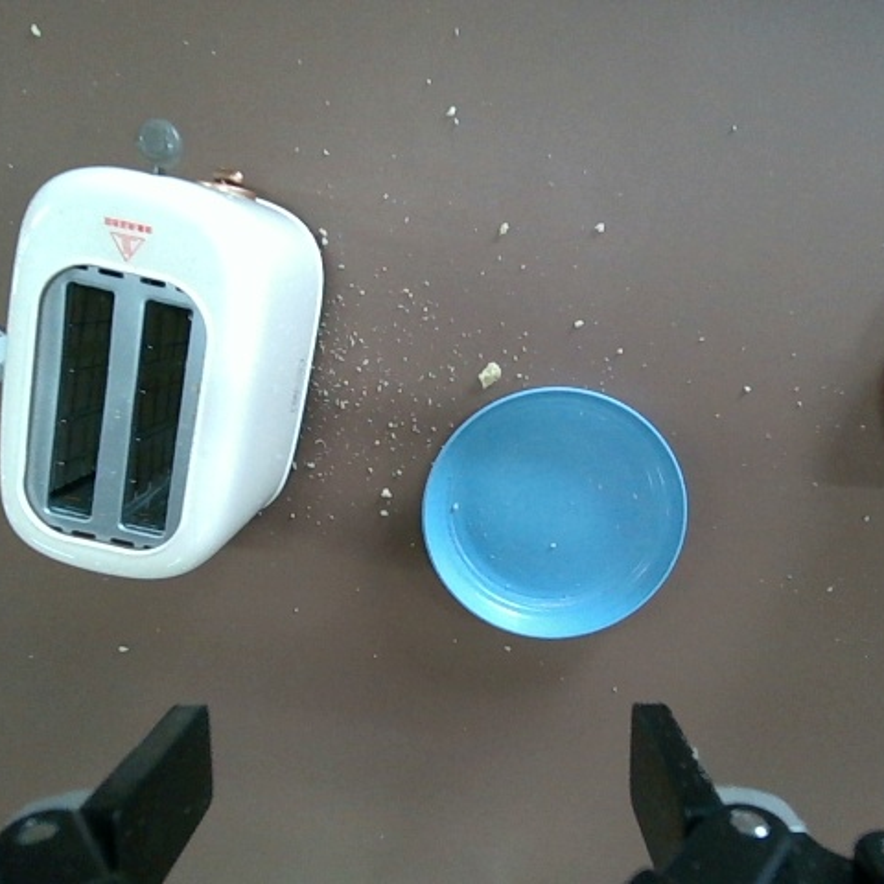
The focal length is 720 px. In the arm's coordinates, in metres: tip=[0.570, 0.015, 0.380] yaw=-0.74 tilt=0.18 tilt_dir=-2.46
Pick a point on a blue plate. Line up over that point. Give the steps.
Blue plate: pixel (555, 507)
Where the gripper would land: (467, 399)
Gap right in the picture ≈ 0.067 m
Gap up in the picture ≈ -0.084 m
Picture right, in the arm's axes = (cos(yaw), sin(yaw)) = (cos(-0.74), sin(-0.74)) = (0.738, -0.674)
Picture up, in the arm's axes = (-sin(yaw), cos(yaw)) = (0.674, 0.738)
Move = gap right × picture right + gap up × picture up = 0.067 × (0.738, -0.674) + (-0.084) × (0.674, 0.738) = (-0.007, -0.107) m
New position = tip + move = (0.570, 0.015) + (-0.007, -0.107) = (0.563, -0.092) m
Distance to move = √((-0.007)² + (-0.107)²) = 0.107 m
Already lined up (within 0.02 m)? 0.107 ≥ 0.02, so no
